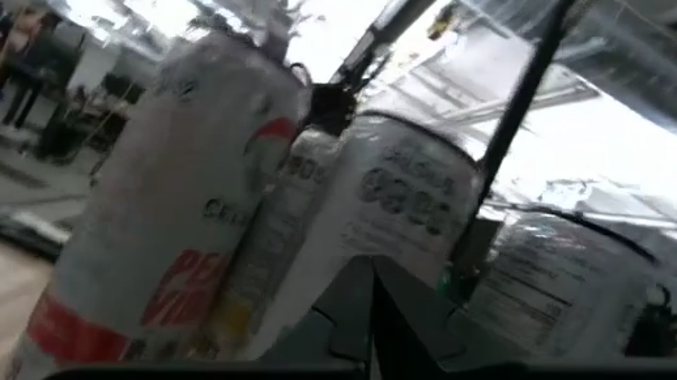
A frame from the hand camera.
Identify the one closer to the camera: pixel [277, 162] or pixel [655, 25].
Answer:
Pixel [277, 162]
What's the distance from my viewpoint to pixel [86, 289]? (Unit: millimetres)
Answer:
136 mm
How far does pixel [271, 75] lie from the point of view of this shot? (Unit: millimetres)
Answer:
151 mm
Checking: how far is pixel [101, 250] from my camera right now? (Unit: millimetres)
Answer:
137 mm
